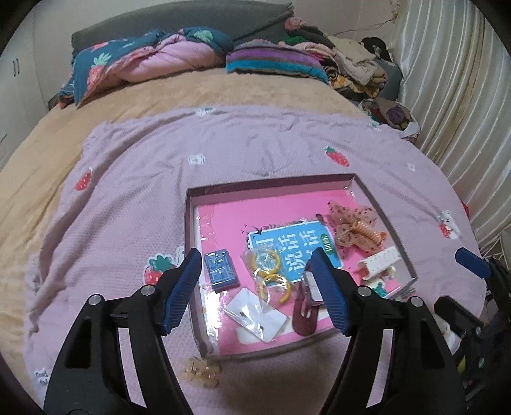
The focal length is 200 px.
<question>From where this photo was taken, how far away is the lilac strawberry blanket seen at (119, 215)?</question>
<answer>25.7 cm</answer>
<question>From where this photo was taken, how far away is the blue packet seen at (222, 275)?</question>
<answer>20.9 cm</answer>
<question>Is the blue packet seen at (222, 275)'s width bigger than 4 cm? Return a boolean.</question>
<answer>false</answer>
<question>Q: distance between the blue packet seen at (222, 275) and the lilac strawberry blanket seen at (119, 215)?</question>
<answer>19.4 cm</answer>
